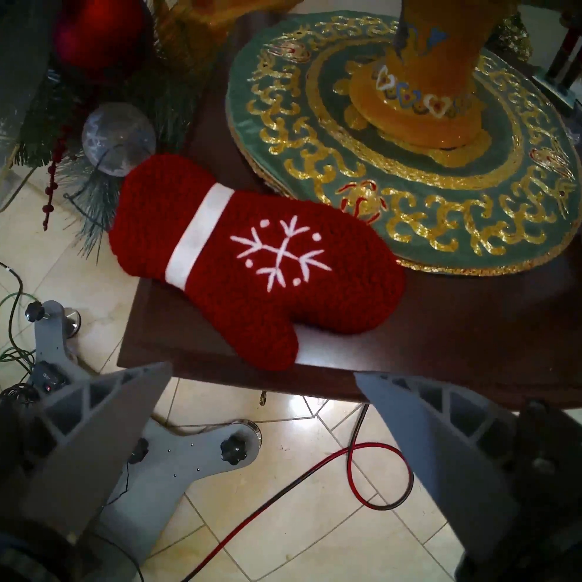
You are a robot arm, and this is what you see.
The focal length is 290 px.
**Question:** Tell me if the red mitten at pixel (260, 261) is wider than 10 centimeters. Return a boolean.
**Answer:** false

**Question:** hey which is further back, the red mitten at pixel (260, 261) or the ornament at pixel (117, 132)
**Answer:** the ornament

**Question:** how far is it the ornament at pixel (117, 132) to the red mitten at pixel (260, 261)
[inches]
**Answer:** ~10.3 inches

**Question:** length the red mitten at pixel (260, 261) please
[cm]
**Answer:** ~12.2 centimeters

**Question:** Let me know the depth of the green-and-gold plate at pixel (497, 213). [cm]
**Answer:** ~13.5 centimeters

